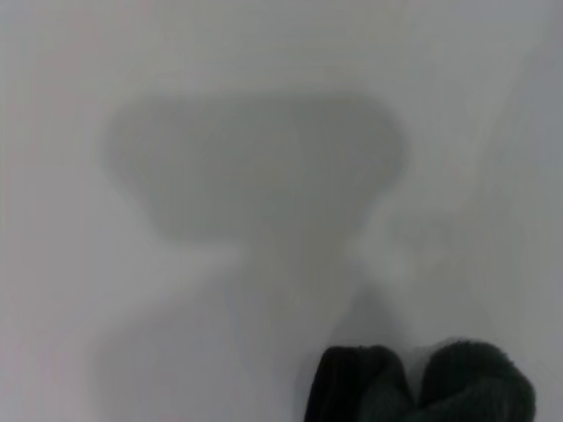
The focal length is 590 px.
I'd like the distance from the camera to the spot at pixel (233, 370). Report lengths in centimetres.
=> 20.4 cm
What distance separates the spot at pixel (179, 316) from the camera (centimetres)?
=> 20.7 cm
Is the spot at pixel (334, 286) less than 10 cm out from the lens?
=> no
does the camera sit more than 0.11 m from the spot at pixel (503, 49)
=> yes
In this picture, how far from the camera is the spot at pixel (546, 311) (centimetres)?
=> 20.4 cm
